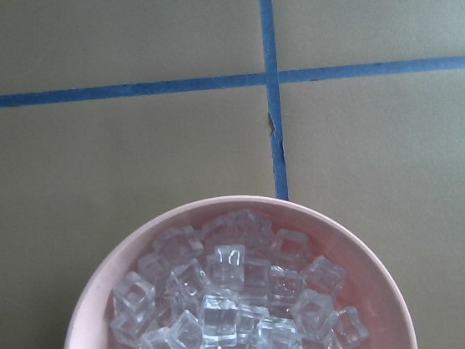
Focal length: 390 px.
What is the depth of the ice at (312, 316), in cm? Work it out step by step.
Physical span ≈ 2.9 cm
Edge pixels: (302, 332), (326, 296)
Span in the image = sqrt((326 - 302)^2 + (332 - 296)^2) = 43 px
Depth = focal length * physical span / span in the image = 390 * 2.9 / 43 = 26.3 cm
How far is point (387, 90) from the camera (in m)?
0.323
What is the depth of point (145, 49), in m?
0.320
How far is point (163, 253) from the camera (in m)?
0.259
